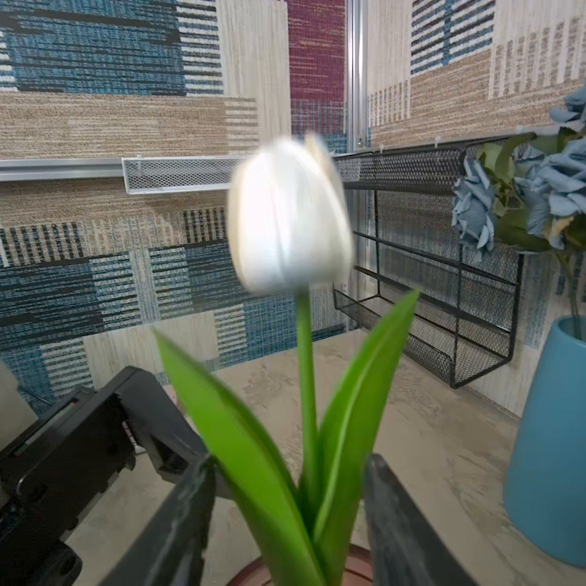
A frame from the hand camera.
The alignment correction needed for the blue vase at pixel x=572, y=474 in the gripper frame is 10.1 inches to the right and 7.3 inches down.
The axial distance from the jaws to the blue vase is 5.1 inches.
